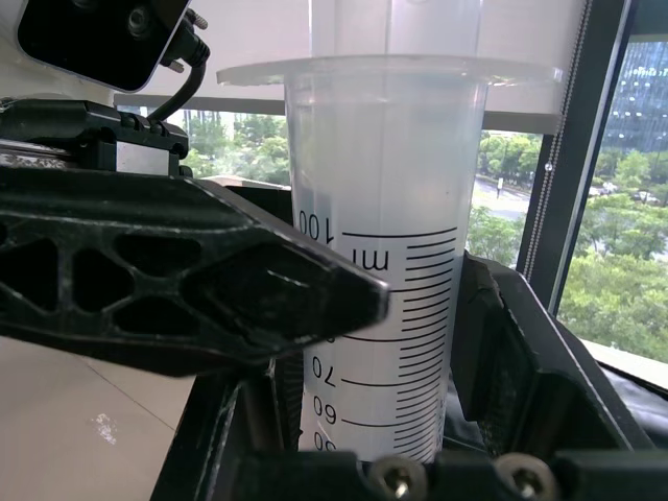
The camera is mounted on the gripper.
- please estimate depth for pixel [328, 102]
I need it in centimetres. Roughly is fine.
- 7 cm
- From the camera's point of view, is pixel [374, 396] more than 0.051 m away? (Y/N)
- Y
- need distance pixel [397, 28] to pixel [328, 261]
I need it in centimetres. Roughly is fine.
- 4 cm
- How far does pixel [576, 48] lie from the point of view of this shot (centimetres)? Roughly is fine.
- 47 cm
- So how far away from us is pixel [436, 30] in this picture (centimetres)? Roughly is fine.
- 7 cm
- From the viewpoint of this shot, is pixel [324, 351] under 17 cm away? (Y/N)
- Y
